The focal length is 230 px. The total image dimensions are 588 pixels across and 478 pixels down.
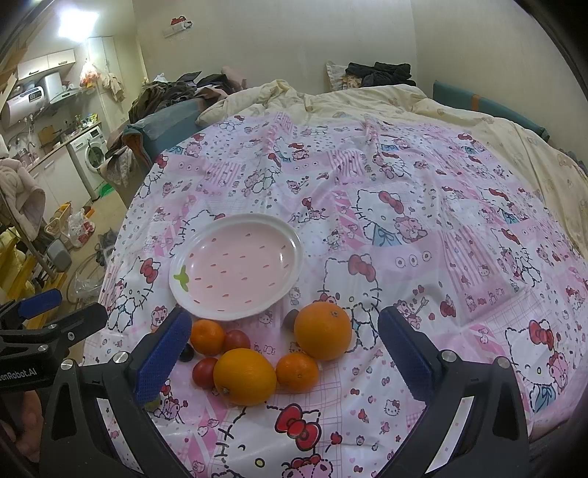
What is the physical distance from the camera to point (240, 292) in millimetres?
302

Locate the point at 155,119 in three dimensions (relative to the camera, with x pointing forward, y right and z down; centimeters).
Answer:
(48.3, -36.0, -34.7)

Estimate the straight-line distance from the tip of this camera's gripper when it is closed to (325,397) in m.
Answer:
0.13

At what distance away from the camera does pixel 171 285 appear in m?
0.28

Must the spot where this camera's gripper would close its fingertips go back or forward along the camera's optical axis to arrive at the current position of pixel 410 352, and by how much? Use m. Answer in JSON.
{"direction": "back", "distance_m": 0.057}

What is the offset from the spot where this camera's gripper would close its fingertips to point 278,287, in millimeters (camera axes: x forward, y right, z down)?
(162, -11, 18)

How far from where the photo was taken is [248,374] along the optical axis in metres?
0.18

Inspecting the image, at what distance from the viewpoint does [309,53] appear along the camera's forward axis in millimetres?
1165

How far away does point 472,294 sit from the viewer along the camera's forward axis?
0.742 ft

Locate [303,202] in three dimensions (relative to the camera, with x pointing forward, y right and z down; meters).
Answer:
(0.401, 0.032, -0.075)

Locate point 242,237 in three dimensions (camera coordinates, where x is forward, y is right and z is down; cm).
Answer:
(37.7, -7.2, -1.3)

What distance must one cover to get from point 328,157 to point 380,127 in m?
0.29

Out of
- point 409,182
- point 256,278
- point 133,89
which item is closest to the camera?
point 256,278

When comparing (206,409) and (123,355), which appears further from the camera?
(206,409)

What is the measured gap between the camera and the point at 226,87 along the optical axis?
1.06 meters

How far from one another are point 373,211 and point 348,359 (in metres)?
0.24

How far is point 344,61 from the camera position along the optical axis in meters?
1.18

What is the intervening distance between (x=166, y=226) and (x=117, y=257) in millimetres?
158

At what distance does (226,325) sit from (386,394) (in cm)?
19.8

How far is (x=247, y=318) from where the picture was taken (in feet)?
0.87

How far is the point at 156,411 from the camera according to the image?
0.17 meters

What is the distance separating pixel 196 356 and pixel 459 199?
20.35 inches

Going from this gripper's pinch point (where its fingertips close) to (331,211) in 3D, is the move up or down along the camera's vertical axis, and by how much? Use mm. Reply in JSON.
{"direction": "up", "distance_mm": 95}

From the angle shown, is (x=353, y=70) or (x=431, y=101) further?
(x=353, y=70)

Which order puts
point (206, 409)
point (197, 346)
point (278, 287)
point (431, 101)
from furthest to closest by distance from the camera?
point (431, 101) → point (278, 287) → point (197, 346) → point (206, 409)

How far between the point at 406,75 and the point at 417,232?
4.713 ft

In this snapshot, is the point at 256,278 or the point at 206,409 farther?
the point at 256,278
